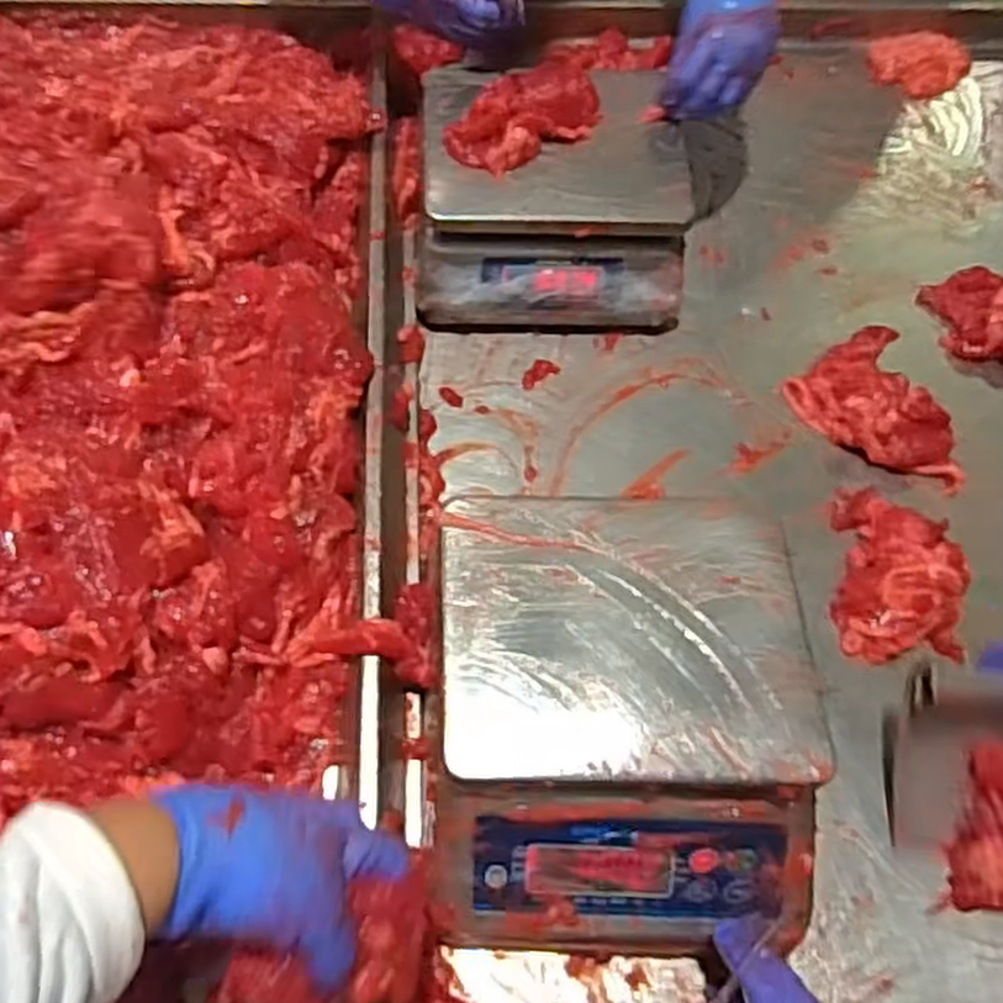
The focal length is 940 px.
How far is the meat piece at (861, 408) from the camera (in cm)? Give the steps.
Edges: (851, 336), (952, 490)
Real size ≈ 15.5 cm
Size in pixels = √((952 − 851)² + (490 − 336)²) = 184 px
Depth = focal length × real size ÷ size in pixels = 940 × 15.5 ÷ 184 = 79.2 cm
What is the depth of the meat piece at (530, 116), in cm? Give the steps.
Edges: (445, 150), (595, 84)
Real size ≈ 14.0 cm
Size in pixels = √((595 − 445)² + (150 − 84)²) = 164 px
Depth = focal length × real size ÷ size in pixels = 940 × 14.0 ÷ 164 = 80.2 cm
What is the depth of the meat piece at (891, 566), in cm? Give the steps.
Edges: (870, 487), (870, 666)
Real size ≈ 13.6 cm
Size in pixels = 666 − 487 = 179 px
Depth = focal length × real size ÷ size in pixels = 940 × 13.6 ÷ 179 = 71.4 cm
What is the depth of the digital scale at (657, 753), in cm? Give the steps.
Edges: (631, 500), (631, 953)
Real size ≈ 28.7 cm
Size in pixels = 953 − 500 = 453 px
Depth = focal length × real size ÷ size in pixels = 940 × 28.7 ÷ 453 = 59.6 cm
